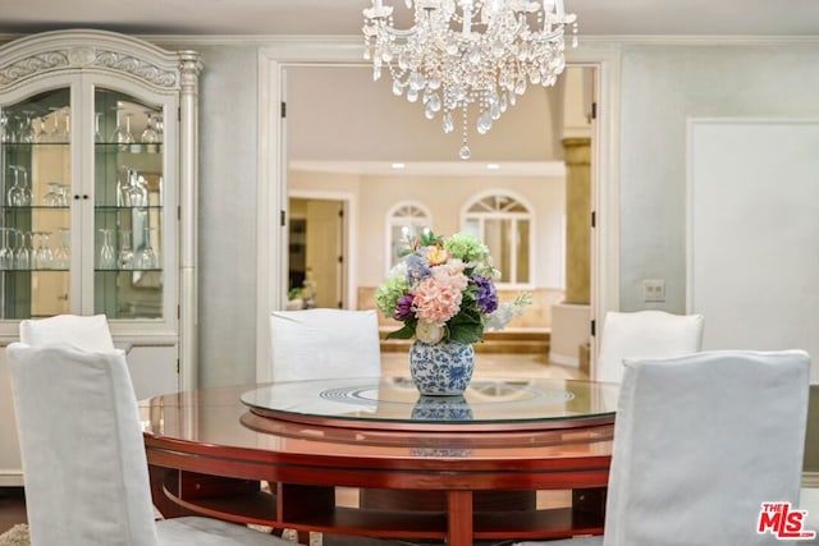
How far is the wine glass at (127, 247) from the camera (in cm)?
452.0
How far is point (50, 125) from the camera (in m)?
4.51
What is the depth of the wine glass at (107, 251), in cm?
451.2
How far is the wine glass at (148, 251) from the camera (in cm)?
452.0
